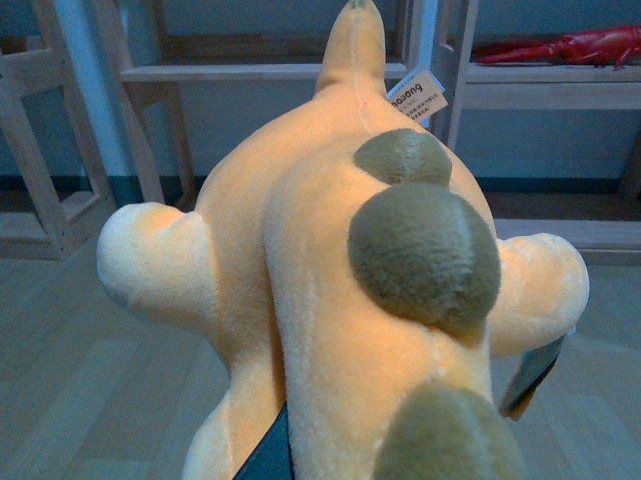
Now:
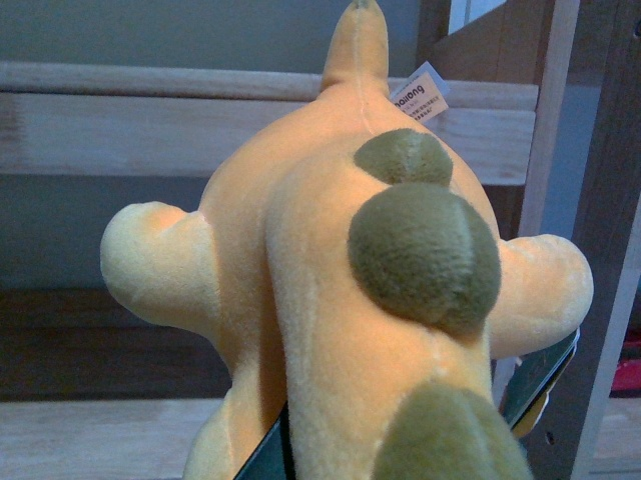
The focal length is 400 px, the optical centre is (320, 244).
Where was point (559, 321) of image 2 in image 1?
moved
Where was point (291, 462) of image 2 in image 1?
on the gripper
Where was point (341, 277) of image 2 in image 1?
moved
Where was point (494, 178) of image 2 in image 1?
out of view
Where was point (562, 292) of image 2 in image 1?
moved
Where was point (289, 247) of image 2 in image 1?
moved
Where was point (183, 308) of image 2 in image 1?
moved
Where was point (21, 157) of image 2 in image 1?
out of view
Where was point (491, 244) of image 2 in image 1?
on the gripper
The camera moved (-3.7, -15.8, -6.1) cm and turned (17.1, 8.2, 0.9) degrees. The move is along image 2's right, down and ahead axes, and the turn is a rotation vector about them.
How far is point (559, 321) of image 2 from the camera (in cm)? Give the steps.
In image 1: it moved, so can't triangulate
Depth ≈ 13.6 cm
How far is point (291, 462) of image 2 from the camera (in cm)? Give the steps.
In image 1: it moves with the camera, so can't triangulate
Depth ≈ 6.2 cm
